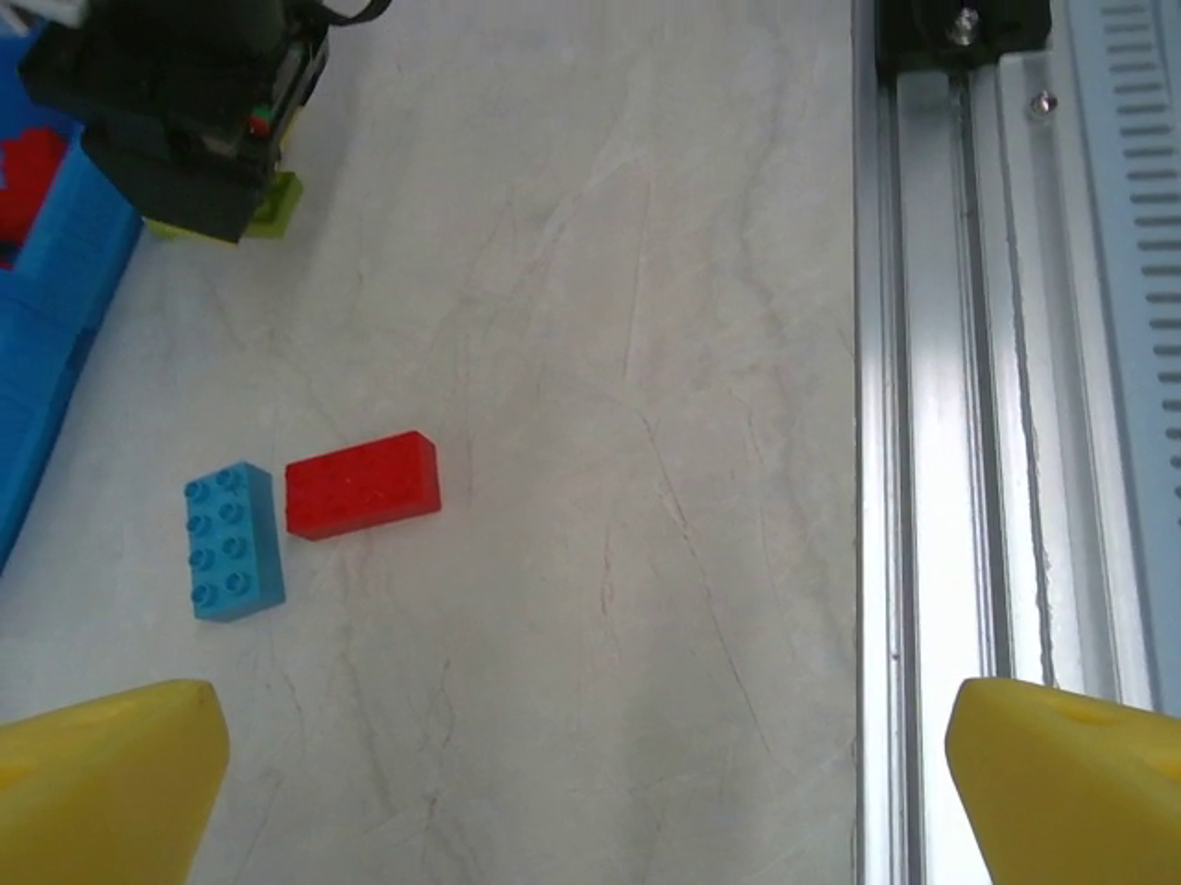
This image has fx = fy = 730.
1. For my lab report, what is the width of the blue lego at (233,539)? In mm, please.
37 millimetres
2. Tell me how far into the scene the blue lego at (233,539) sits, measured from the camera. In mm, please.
305 millimetres
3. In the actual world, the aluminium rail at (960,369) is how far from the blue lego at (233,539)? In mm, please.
304 millimetres
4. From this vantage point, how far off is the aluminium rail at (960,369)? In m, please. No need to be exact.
0.28 metres
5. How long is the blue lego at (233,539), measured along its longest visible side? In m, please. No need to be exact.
0.07 metres
